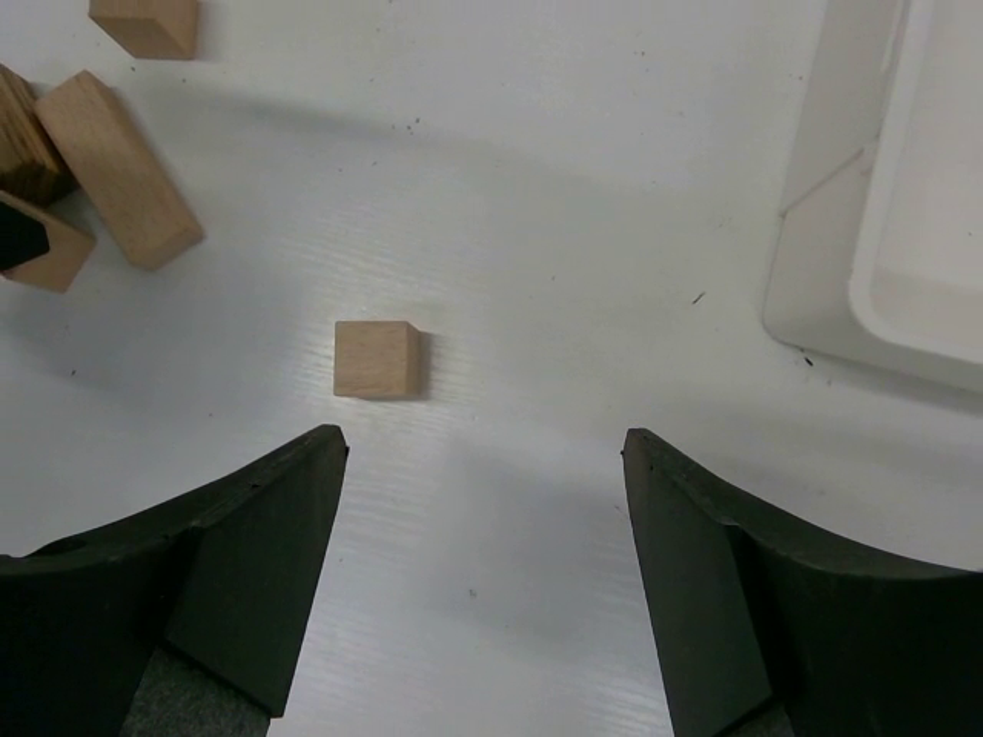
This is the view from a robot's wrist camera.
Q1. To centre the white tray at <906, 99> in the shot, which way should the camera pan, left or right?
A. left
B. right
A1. B

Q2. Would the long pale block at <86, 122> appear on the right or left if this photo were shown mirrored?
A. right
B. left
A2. A

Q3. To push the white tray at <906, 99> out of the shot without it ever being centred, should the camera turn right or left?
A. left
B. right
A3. A

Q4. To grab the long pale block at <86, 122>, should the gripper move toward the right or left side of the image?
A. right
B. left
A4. B

